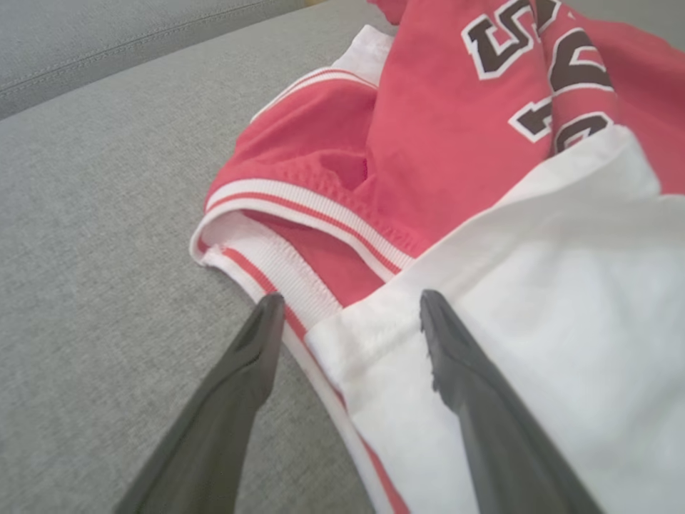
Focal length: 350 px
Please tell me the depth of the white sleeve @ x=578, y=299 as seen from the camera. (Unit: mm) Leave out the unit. 89
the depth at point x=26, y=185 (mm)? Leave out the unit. 161
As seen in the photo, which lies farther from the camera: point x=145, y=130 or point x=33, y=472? point x=145, y=130
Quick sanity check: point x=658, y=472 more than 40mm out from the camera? yes
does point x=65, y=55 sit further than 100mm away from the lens yes
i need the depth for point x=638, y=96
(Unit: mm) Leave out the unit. 180
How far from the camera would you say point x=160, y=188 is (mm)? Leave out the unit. 152
